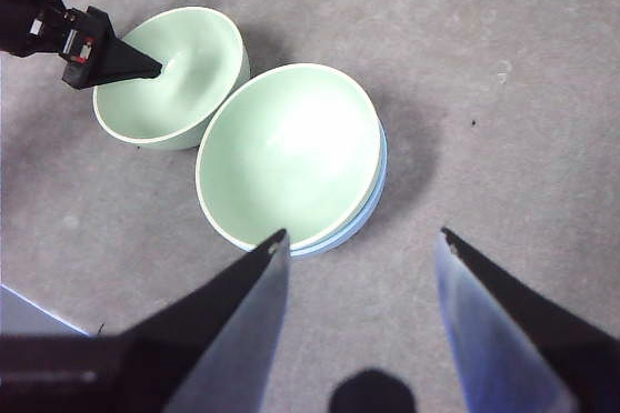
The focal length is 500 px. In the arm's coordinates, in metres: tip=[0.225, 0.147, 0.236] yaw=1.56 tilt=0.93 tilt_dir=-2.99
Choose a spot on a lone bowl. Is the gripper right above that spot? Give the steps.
Lone bowl: at (167, 91)
Spot straight below the gripper: (432, 363)
Offset right in the image: about -0.226 m
Offset up in the image: about 0.231 m
Image right, in the arm's axes = (cos(yaw), sin(yaw)) = (cos(1.56), sin(1.56)) = (0.011, 1.000)
Image up, in the arm's axes = (-sin(yaw), cos(yaw)) = (-1.000, 0.011)
Move = offset right * image right + offset up * image up = -0.226 * (0.011, 1.000) + 0.231 * (-1.000, 0.011) = (-0.233, -0.223) m
New position = tip + move = (0.225, 0.147) + (-0.233, -0.223) = (-0.008, -0.076) m
Length of the move = sqrt((-0.233)^2 + (-0.223)^2) = 0.323 m
Lined up (within 0.02 m)? 0.323 >= 0.02, so no
